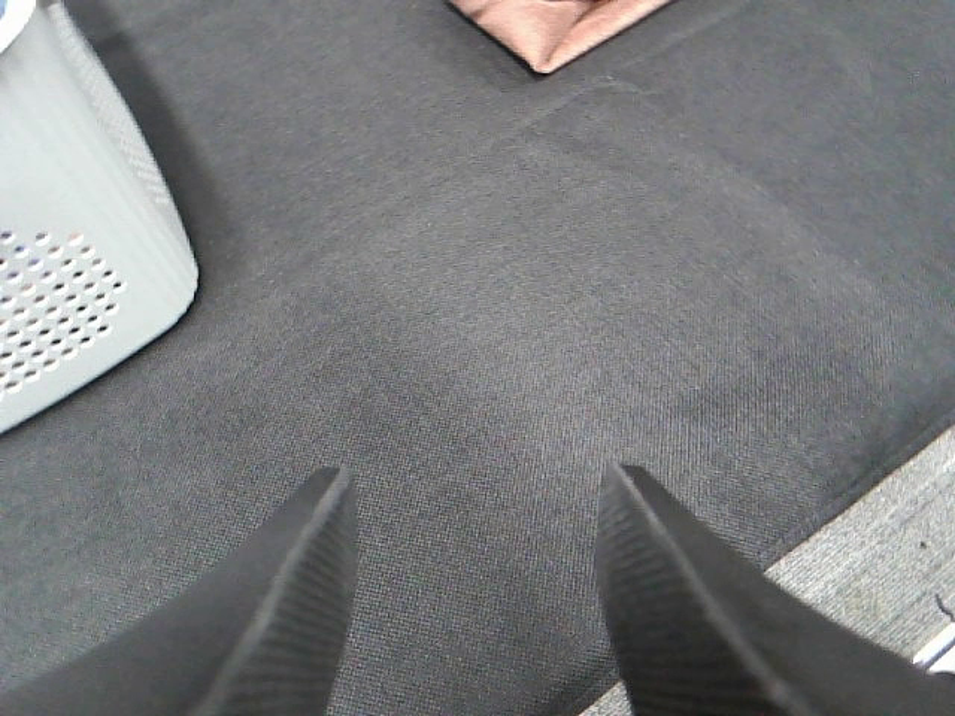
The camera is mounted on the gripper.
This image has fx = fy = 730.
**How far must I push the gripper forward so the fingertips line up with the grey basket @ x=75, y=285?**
245 mm

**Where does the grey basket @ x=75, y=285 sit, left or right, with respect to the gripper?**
left

